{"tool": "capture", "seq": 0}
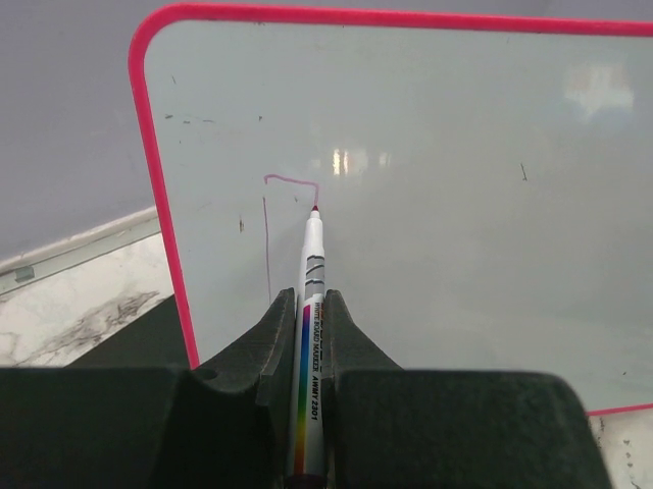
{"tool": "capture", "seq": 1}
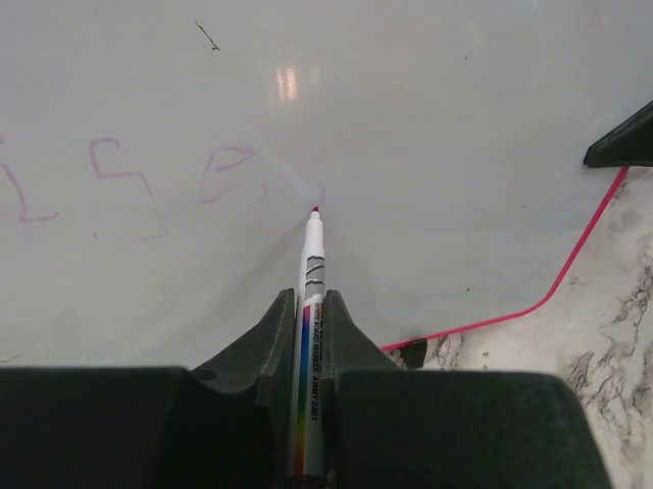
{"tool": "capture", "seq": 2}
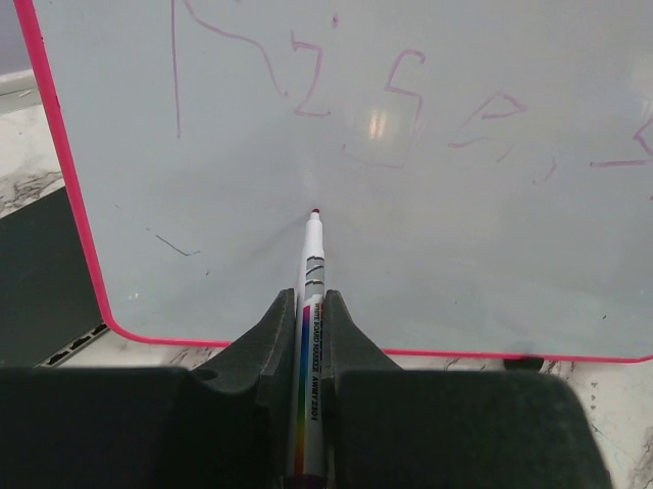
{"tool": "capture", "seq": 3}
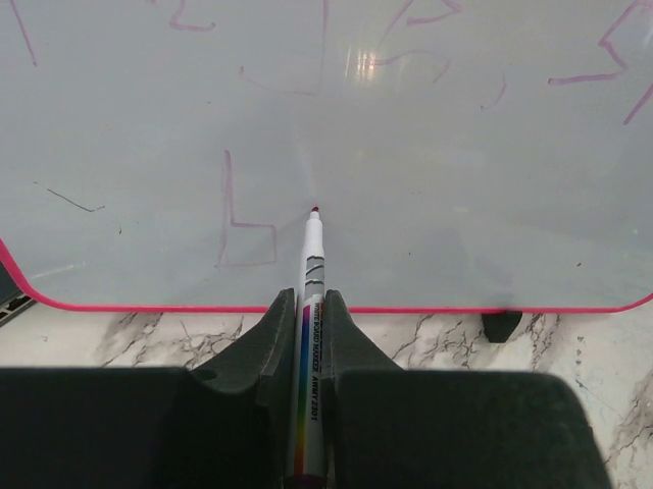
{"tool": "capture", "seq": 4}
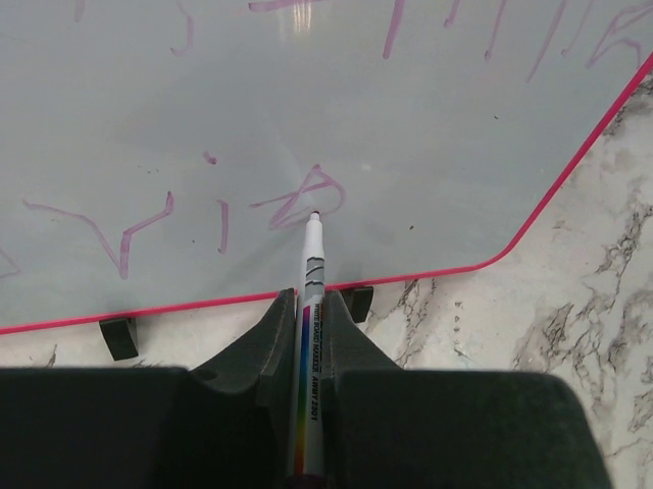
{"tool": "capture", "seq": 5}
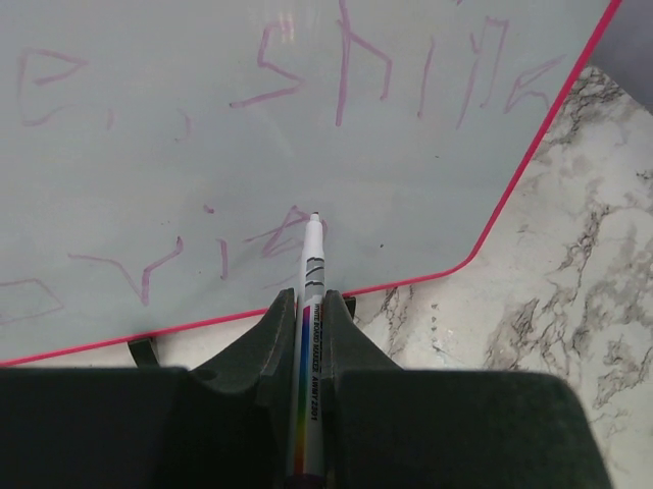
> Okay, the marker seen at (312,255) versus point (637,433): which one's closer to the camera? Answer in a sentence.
The marker seen at (312,255) is the nearer one.
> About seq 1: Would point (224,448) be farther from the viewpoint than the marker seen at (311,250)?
nope
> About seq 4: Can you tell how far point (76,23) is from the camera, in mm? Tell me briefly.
108 mm, roughly.
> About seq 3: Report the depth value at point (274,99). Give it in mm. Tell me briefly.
158 mm from the camera.
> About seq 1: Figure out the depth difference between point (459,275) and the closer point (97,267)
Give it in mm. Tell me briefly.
by 80 mm
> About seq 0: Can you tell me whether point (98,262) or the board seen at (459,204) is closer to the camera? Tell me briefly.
Should be the board seen at (459,204).
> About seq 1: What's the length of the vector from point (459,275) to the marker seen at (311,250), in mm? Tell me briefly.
roughly 142 mm
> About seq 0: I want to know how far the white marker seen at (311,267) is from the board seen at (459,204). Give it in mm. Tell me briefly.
101 mm
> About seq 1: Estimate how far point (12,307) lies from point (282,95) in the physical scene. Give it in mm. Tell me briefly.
Approximately 170 mm.
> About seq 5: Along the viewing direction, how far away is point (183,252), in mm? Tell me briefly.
Depth: 213 mm.
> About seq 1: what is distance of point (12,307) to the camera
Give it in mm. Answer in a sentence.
It's roughly 197 mm from the lens.
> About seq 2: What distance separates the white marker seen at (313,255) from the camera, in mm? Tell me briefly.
163 mm.
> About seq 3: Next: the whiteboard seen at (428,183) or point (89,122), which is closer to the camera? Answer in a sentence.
Pretty sure it's point (89,122).
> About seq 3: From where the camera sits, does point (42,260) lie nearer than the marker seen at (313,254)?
nope
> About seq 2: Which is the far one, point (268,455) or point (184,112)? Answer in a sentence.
Point (184,112) sits farther back.
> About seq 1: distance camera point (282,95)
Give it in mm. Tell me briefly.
Around 157 mm.
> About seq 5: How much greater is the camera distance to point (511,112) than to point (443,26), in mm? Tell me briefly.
By about 45 mm.
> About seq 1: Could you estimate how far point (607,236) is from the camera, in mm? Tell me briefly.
406 mm, roughly.
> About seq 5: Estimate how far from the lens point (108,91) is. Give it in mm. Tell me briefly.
About 142 mm from the camera.
